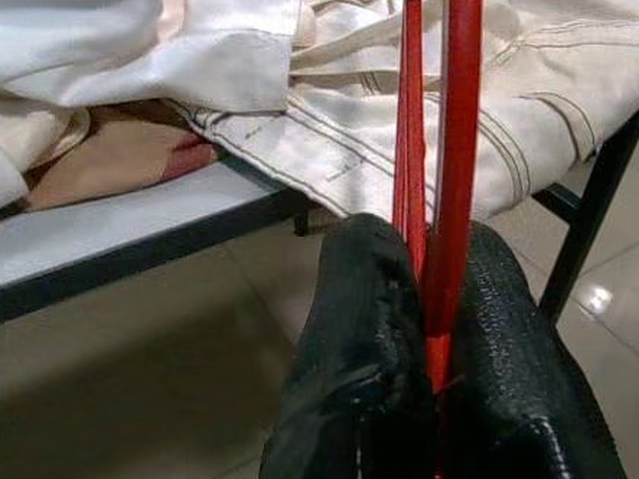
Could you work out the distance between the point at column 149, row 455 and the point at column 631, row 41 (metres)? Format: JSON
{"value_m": 0.883}
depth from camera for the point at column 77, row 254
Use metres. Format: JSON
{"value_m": 0.189}
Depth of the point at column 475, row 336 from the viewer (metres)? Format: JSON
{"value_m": 0.064}
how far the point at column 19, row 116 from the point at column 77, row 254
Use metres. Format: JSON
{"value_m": 0.055}
